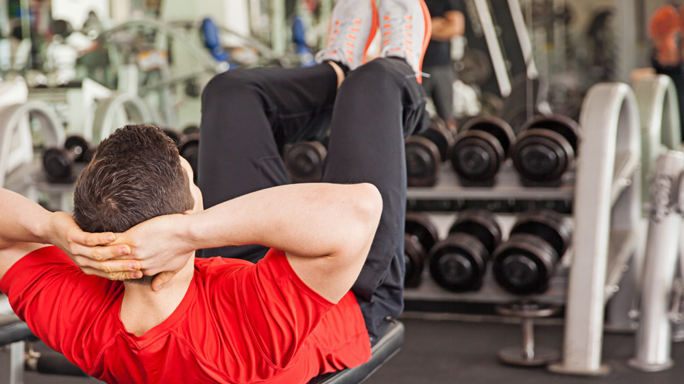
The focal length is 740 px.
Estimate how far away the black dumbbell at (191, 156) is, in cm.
297.2
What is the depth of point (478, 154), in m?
2.75
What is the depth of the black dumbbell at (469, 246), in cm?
271.1
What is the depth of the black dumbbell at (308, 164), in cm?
297.3
